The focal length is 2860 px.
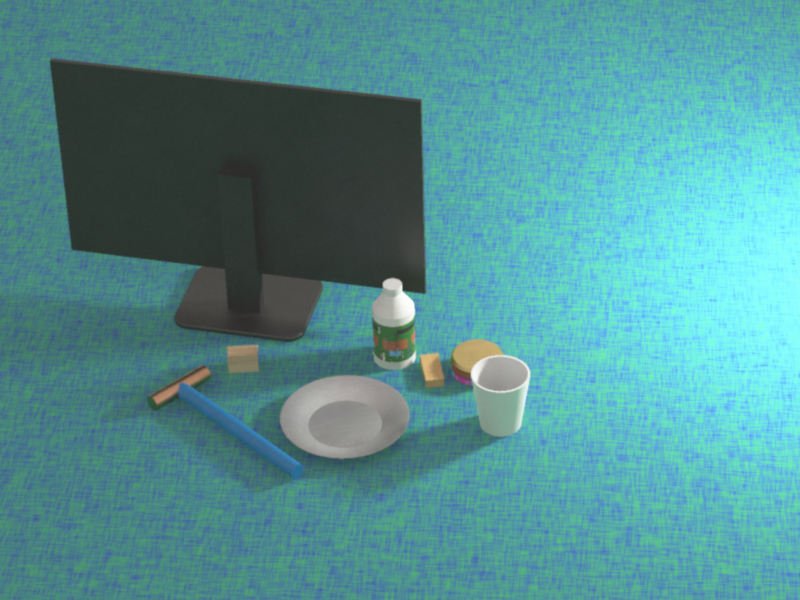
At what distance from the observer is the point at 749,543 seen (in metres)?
4.239

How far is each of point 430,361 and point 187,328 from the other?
0.412m

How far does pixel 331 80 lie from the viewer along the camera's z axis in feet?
17.259

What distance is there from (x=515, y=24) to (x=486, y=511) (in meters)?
1.378

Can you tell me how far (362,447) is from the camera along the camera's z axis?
14.504 ft

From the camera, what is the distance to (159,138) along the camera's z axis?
4557mm

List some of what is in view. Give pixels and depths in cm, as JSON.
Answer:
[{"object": "monitor", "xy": [243, 188], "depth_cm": 454.4}, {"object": "hammer", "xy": [221, 418], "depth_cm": 446.1}]

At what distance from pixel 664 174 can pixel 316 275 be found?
0.714 metres

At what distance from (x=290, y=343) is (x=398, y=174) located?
0.355 meters

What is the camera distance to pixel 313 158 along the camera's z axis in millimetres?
4510

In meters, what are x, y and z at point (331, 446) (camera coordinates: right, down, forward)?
(-0.106, 0.227, 4.431)

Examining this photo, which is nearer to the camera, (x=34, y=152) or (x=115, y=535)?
(x=115, y=535)

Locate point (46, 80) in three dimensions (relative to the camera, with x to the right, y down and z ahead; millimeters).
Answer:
(-653, -405, 5283)

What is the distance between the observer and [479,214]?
16.127 ft

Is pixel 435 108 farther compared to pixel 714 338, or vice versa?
pixel 435 108

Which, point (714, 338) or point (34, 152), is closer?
point (714, 338)

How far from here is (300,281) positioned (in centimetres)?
475.9

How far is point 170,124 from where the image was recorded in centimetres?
453.5
